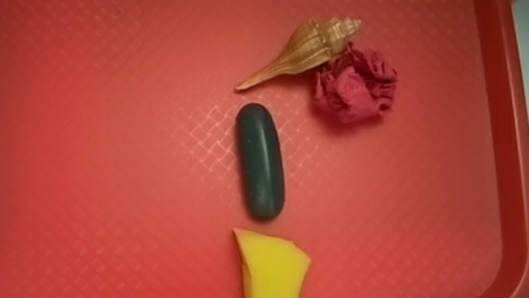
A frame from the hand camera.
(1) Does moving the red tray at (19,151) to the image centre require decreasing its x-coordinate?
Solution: no
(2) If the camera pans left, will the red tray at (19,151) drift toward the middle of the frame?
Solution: yes
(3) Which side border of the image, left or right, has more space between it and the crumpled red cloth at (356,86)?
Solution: left
